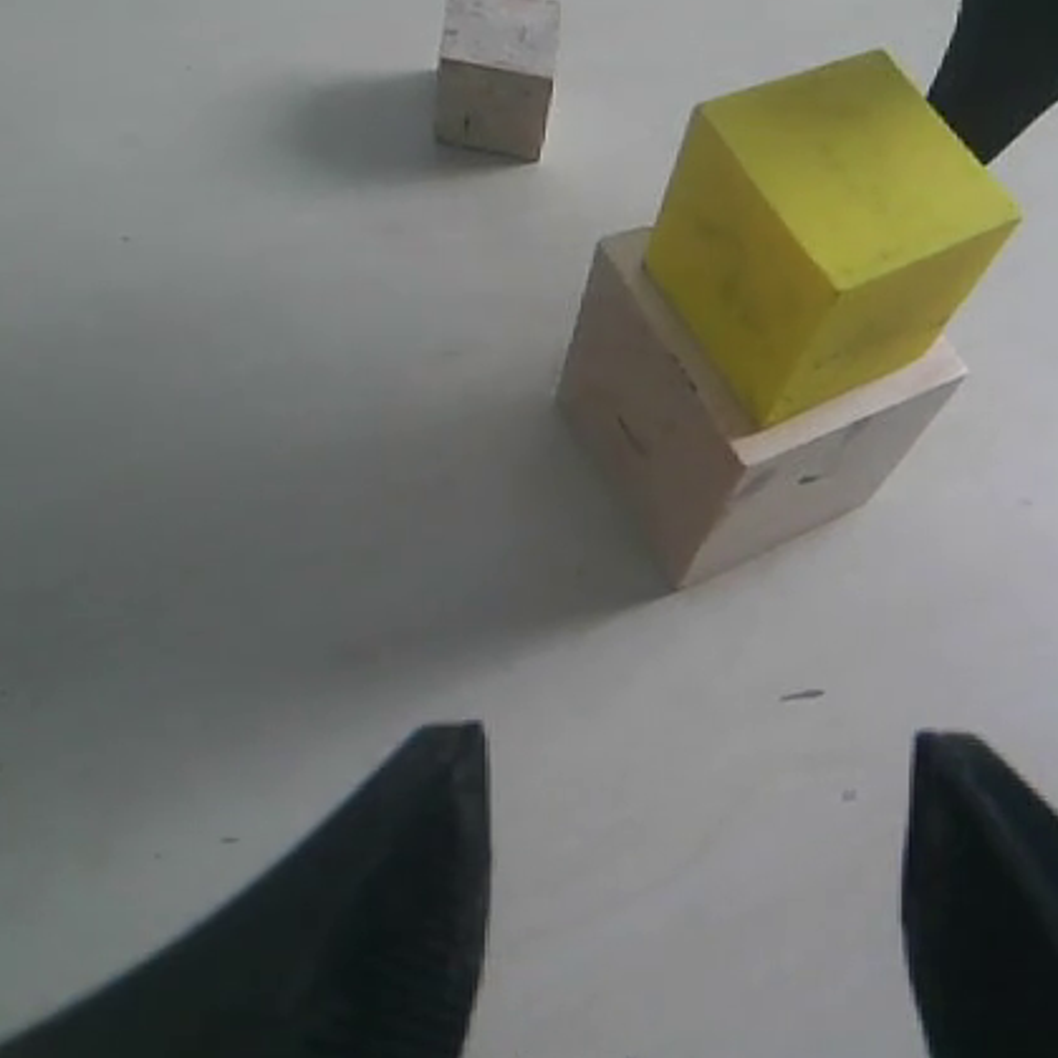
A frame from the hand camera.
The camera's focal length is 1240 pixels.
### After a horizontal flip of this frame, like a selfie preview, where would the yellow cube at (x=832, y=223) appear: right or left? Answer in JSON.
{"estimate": "left"}

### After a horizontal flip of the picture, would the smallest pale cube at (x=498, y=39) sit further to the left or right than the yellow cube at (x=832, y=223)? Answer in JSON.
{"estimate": "right"}

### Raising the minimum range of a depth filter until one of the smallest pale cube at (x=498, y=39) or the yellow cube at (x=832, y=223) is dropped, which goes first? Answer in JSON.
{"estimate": "the yellow cube"}

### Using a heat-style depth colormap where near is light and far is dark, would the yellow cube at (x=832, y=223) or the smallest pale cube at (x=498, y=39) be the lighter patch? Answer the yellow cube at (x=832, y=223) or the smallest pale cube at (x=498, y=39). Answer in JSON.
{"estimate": "the yellow cube"}

